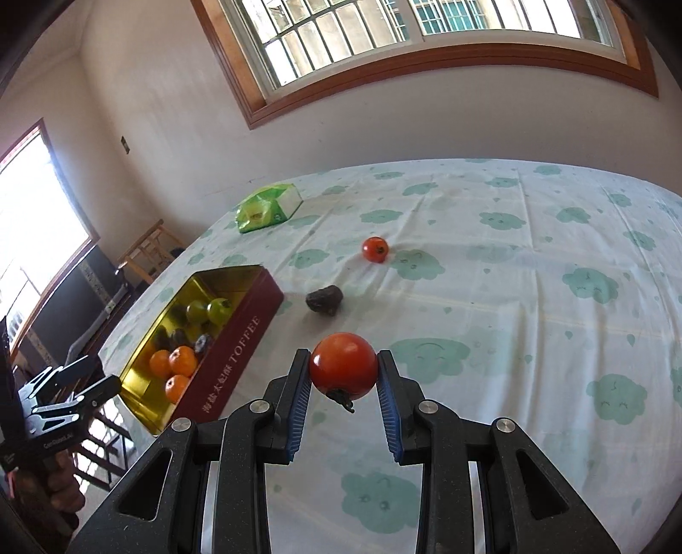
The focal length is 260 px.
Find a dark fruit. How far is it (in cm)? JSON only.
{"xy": [325, 299], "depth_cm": 26.6}
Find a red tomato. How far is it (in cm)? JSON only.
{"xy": [343, 372], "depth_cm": 10.4}
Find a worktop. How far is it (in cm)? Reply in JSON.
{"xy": [511, 323], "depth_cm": 19.6}
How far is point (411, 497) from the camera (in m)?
0.129
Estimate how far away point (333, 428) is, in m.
0.188
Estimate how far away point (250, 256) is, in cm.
46.2
